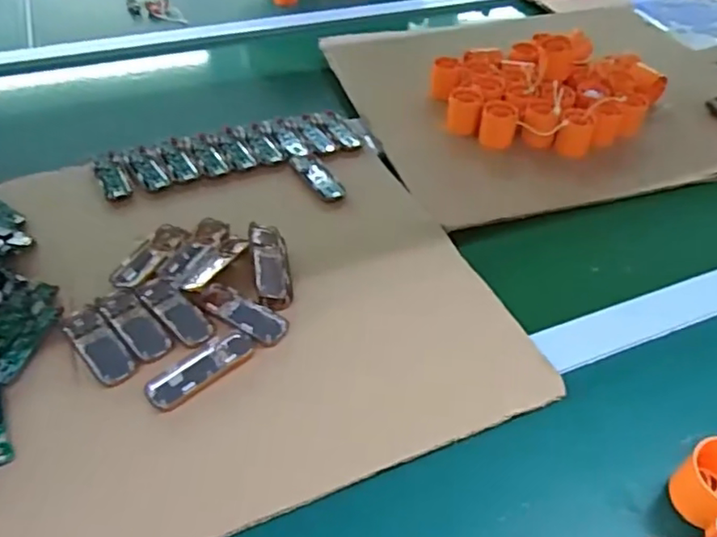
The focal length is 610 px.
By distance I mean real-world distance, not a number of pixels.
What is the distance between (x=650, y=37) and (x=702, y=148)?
0.32m

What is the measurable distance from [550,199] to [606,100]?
157mm

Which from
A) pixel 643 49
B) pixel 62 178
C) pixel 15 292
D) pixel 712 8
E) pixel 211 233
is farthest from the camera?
pixel 712 8

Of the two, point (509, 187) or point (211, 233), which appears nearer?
point (211, 233)

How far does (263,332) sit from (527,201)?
1.041 feet

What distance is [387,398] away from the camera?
463 mm

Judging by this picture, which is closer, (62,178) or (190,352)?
(190,352)

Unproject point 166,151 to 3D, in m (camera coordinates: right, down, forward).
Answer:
(-0.205, -0.126, 0.654)

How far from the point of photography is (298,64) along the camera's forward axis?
1241 mm

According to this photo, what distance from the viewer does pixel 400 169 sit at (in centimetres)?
66.3

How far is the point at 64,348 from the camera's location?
1.542 ft

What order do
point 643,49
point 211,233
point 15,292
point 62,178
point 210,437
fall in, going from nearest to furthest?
point 210,437 → point 15,292 → point 211,233 → point 62,178 → point 643,49

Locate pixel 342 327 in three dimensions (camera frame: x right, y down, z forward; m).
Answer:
(-0.013, 0.048, 0.497)

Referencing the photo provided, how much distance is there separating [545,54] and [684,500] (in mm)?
526

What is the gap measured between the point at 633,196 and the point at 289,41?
80.6 centimetres

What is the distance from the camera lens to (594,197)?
64.3 cm

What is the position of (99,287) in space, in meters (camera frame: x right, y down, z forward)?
(-0.216, 0.015, 0.512)

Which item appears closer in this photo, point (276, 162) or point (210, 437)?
point (210, 437)

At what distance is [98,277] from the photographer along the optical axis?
1.702ft

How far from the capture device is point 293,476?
0.44 metres

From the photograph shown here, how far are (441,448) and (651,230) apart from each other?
34.7 cm

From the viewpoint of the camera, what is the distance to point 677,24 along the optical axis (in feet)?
3.14

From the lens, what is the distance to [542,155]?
2.250 feet
